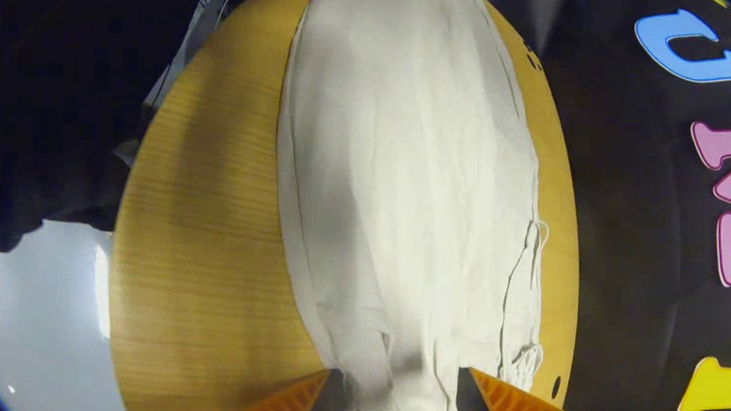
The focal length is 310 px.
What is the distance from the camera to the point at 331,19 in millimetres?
176

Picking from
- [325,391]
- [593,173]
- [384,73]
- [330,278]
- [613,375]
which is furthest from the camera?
[593,173]

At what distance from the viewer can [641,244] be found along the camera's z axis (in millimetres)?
446

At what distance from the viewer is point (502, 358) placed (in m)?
0.24

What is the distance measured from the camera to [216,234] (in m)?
0.12

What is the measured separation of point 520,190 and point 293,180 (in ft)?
0.96

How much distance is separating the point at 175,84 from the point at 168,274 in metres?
0.10

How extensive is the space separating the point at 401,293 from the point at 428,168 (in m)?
0.10

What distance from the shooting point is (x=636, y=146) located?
487mm

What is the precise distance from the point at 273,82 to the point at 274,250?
0.10 metres

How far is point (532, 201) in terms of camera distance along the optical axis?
353mm

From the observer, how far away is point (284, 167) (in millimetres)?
146

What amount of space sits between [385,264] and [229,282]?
0.09m

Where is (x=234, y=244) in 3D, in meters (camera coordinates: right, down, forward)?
(-0.059, 0.018, 0.125)

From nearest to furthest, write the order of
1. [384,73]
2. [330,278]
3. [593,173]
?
[330,278] < [384,73] < [593,173]

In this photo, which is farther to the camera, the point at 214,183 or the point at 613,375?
the point at 613,375

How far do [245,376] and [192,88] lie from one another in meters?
0.16

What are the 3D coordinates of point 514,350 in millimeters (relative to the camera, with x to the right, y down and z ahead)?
(158, 173, 257)

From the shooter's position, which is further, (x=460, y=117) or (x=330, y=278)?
(x=460, y=117)

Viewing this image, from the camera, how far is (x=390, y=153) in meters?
0.19

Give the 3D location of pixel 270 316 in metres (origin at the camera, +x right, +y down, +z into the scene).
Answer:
(-0.046, 0.057, 0.126)

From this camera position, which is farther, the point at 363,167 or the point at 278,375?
the point at 363,167

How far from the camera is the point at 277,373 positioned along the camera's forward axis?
11.8cm
